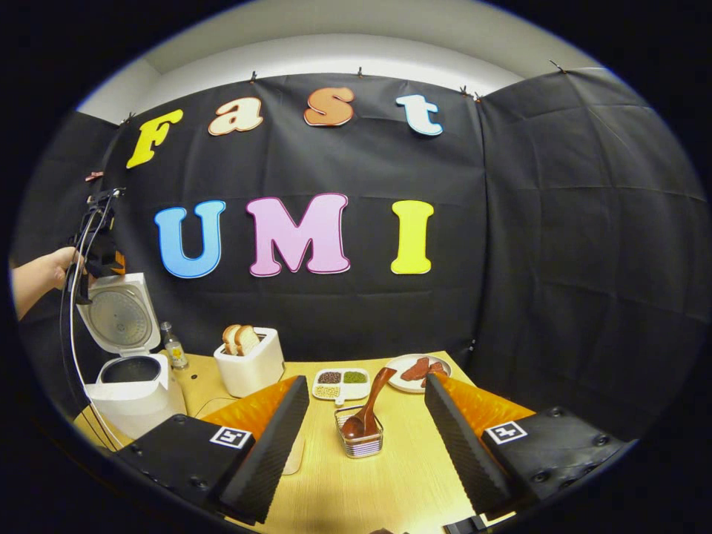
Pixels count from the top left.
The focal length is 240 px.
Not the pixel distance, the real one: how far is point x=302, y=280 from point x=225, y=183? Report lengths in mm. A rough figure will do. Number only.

530

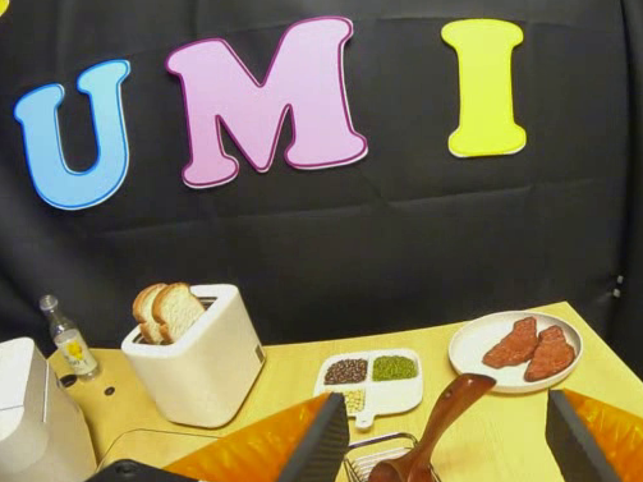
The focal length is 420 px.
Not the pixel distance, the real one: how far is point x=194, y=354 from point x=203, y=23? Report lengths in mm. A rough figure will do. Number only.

663

